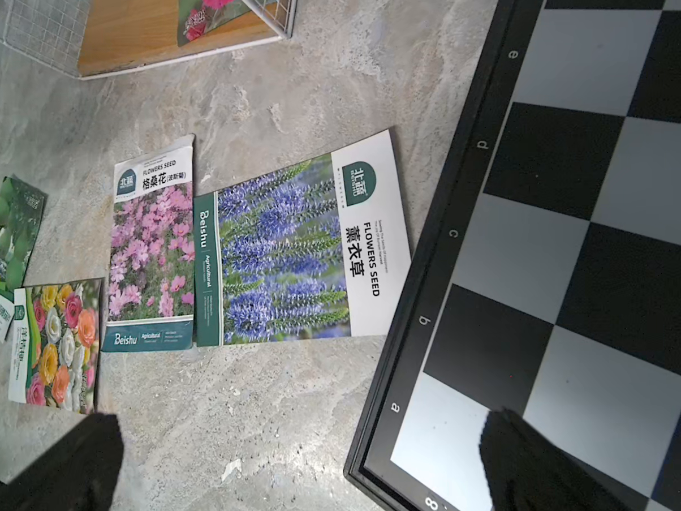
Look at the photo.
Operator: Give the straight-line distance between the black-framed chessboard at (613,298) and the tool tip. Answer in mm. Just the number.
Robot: 129
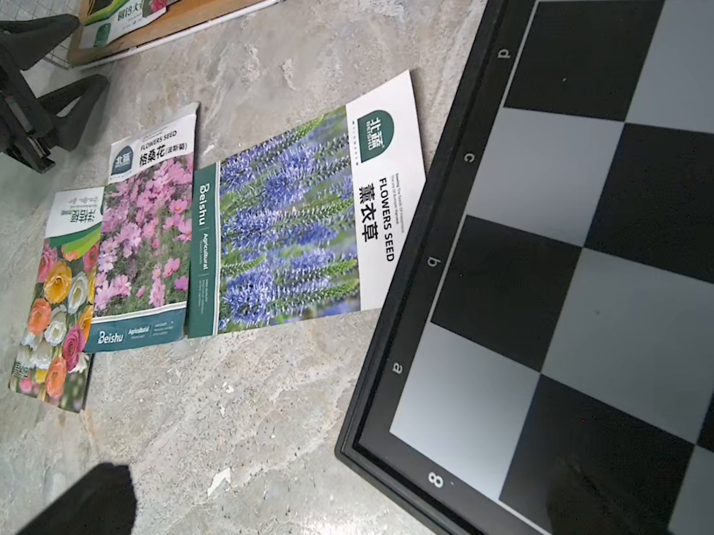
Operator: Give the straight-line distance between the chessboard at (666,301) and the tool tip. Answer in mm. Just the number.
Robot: 105
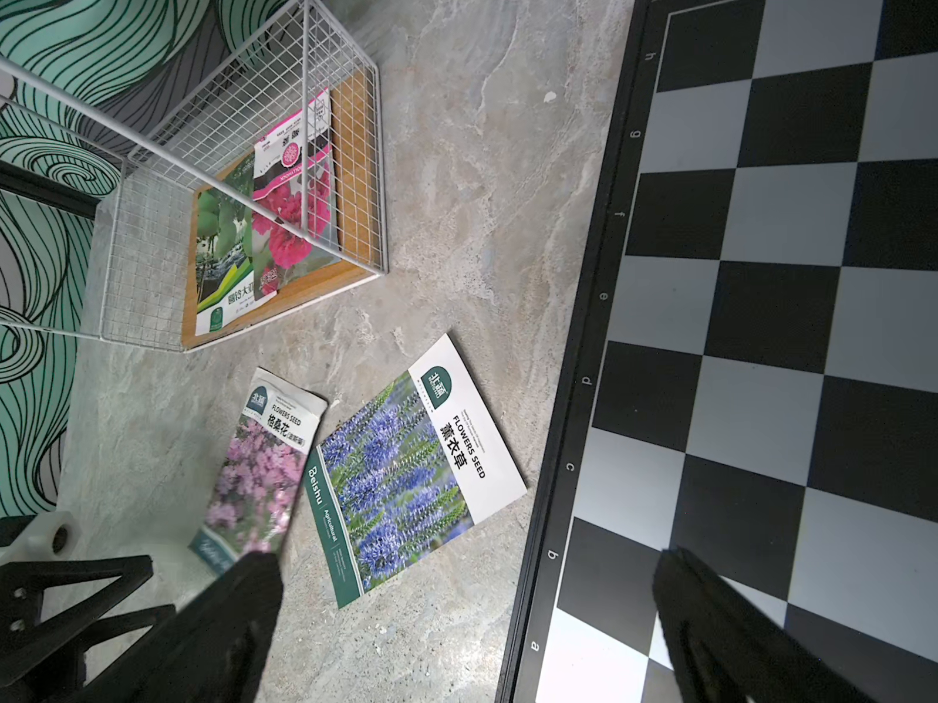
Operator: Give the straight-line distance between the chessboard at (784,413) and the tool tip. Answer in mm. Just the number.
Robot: 143
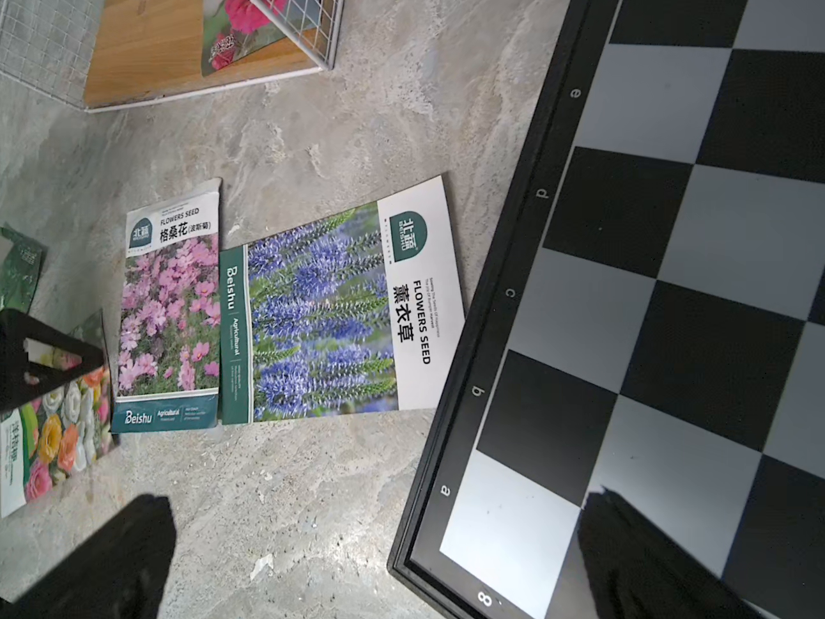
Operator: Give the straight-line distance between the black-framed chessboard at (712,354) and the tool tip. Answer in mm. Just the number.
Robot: 124
